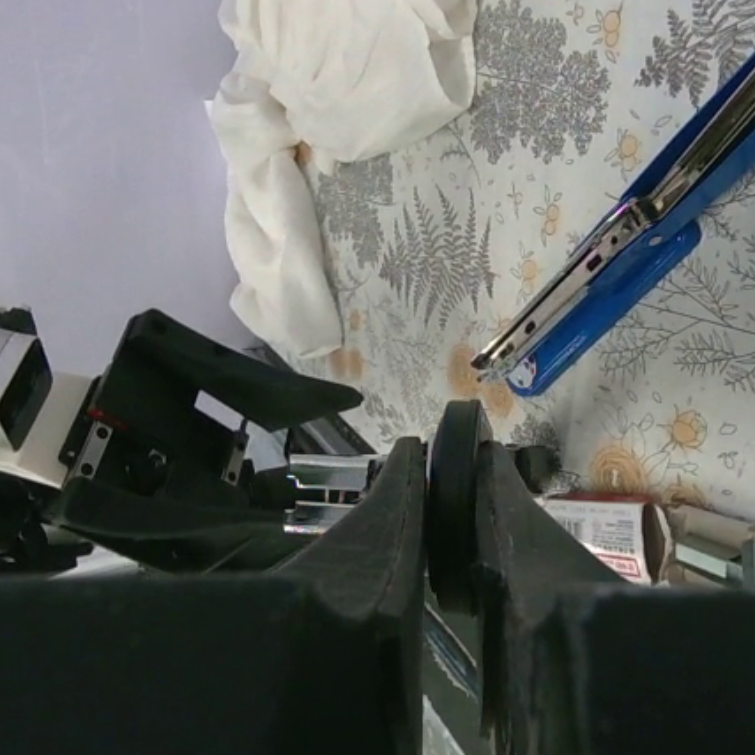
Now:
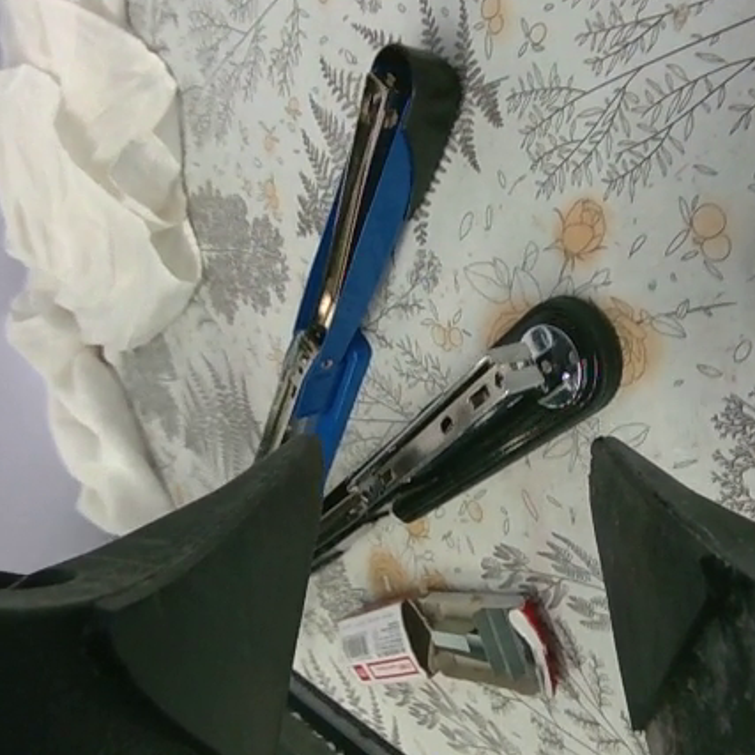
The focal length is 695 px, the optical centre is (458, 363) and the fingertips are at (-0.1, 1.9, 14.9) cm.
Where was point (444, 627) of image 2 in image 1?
[695, 545]
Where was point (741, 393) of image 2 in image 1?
out of view
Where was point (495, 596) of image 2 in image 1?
out of view
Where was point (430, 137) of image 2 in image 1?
out of view
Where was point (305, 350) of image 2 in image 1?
[629, 220]
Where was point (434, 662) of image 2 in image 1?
[664, 572]
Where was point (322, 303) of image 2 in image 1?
[669, 171]
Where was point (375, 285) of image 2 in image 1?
[747, 165]
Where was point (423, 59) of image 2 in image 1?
out of view
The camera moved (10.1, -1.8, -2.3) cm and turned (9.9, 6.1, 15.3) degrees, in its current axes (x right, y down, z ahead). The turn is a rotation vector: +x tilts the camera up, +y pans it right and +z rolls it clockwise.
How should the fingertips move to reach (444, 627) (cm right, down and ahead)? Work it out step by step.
Match in image 1: (695, 545)
Lens distortion: small
Without the rotation = (695, 545) rotated by (-9.9, -6.1, -15.3) degrees = (682, 608)
Shift in x = 682 - 444 = 238 px
Pixels from centre = 682 - 458 = 224 px
Depth = (focal length * move right - pixels from centre * move ahead) / shift = (695 * 10.1 - 224 * (-2.3)) / 238 = (7019.5 - (-515.2)) / 238 = 7534.7 / 238 = 31.7 cm
Right of the camera = (x - centre x) * depth / focal length = (444 - 458) * 31.7 / 695 = -0.6 cm
Down from the camera = (y - centre y) * depth / focal length = (627 - 363) * 31.7 / 695 = 12.0 cm
Offset = (right, down, depth) - fingertips = (-0.6, 12.0, 31.7) - (-0.1, 1.9, 14.9) = (-0.5, 10.1, 16.8) cm
Is that point where the fingertips would close? no
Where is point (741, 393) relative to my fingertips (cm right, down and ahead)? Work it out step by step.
Match in image 1: out of view, so can't triangulate
Depth ≈ 19.6 cm
Right of the camera = (x - centre x) * depth / focal length = (741 - 458) * 19.6 / 695 = 8.0 cm
Down from the camera = (y - centre y) * depth / focal length = (393 - 363) * 19.6 / 695 = 0.8 cm
Offset = (right, down, depth) - fingertips = (8.0, 0.8, 19.6) - (-0.1, 1.9, 14.9) = (8.1, -1.1, 4.7) cm
Is that point where the fingertips would close? no
